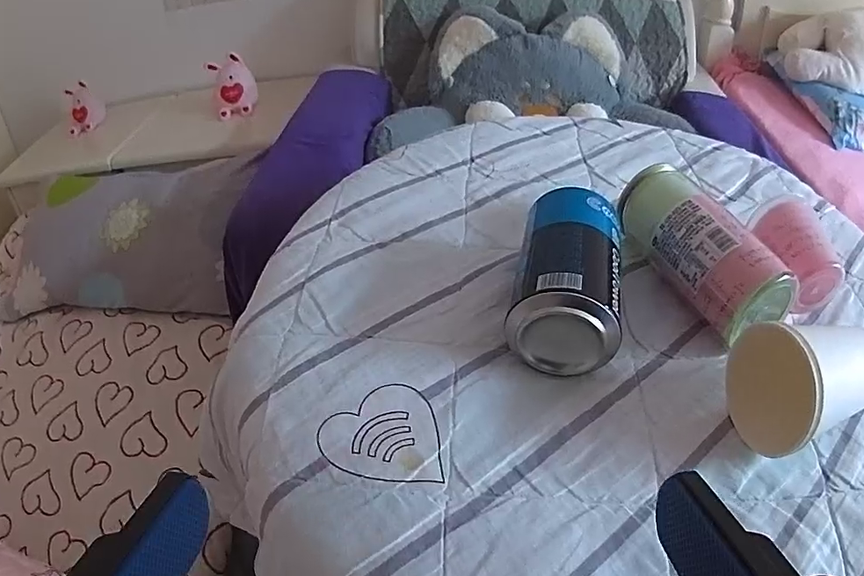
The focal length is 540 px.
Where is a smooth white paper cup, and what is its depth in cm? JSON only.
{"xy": [794, 378], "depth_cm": 22.8}
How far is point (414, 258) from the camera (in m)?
0.387
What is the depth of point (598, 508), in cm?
24.7
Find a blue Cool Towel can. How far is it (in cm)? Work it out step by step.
Pixel: (564, 318)
Opposite edges: (516, 281), (620, 281)
Apparent size = 620 - 516 = 104 px
Actual size ≈ 5.8 cm
Distance from the camera = focal length · actual size / apparent size = 540 · 5.8 / 104 = 30.1 cm
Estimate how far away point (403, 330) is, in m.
0.337
